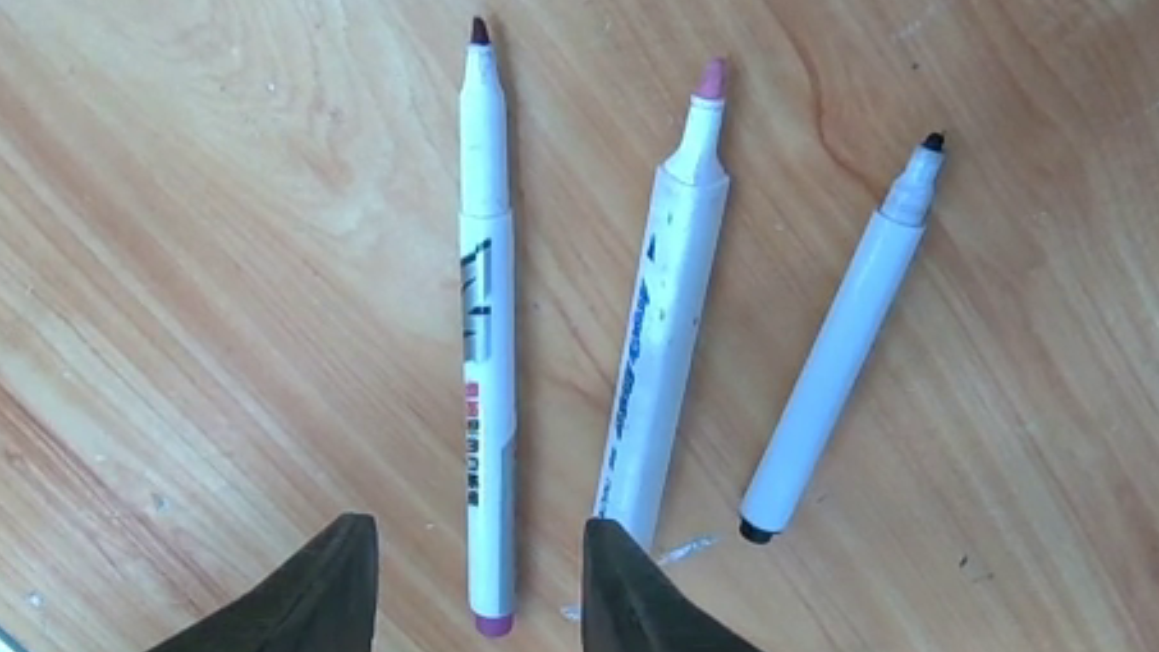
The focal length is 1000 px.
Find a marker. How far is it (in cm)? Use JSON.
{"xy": [881, 259], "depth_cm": 17.0}
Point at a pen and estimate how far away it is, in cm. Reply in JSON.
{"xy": [484, 152], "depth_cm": 17.4}
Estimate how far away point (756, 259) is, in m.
0.18
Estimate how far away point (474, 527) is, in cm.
21.4
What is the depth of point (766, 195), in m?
0.18
